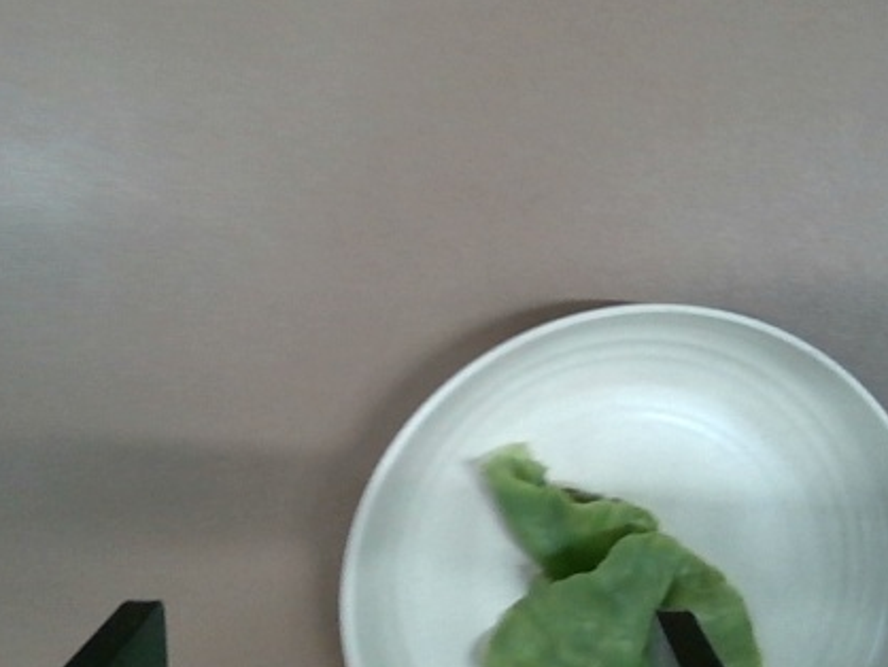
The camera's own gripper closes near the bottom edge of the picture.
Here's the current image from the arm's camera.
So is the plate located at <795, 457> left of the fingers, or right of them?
right
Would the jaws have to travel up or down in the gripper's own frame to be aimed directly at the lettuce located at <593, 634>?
down
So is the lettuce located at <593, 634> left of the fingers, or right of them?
right
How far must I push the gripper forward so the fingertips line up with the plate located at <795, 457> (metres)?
0.118 m
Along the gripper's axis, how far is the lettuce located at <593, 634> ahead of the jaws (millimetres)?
101 mm
